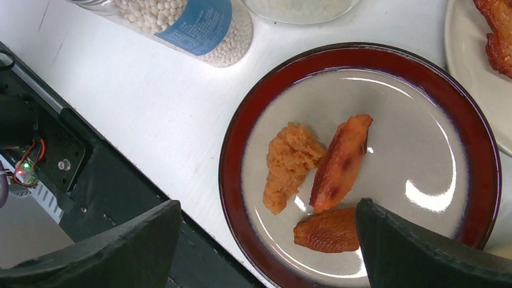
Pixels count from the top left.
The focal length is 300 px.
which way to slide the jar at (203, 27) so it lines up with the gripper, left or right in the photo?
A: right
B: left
A
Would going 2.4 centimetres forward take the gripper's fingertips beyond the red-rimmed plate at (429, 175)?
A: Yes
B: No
B
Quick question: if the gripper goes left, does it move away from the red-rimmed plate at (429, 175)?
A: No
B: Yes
B
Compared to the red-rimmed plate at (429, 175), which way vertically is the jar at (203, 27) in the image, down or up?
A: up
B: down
A
